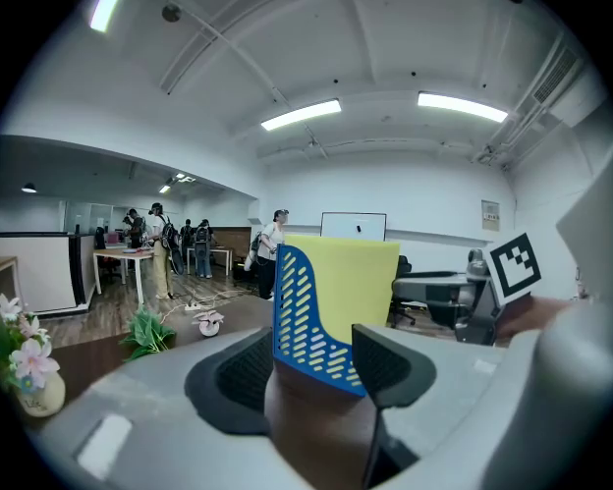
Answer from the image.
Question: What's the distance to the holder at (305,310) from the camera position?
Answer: 29.2 cm

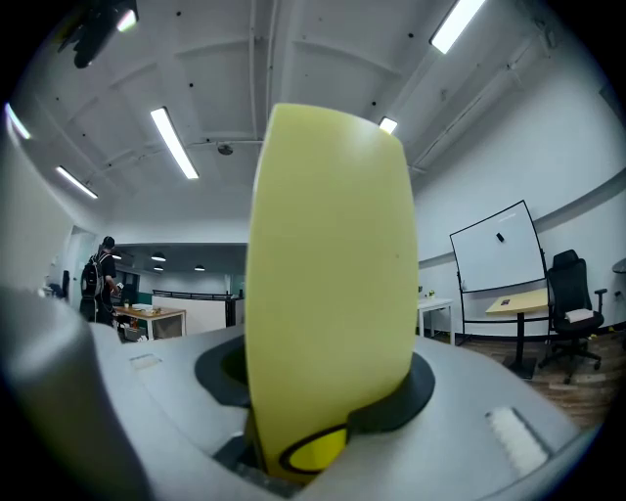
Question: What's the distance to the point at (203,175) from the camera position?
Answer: 253.9 cm

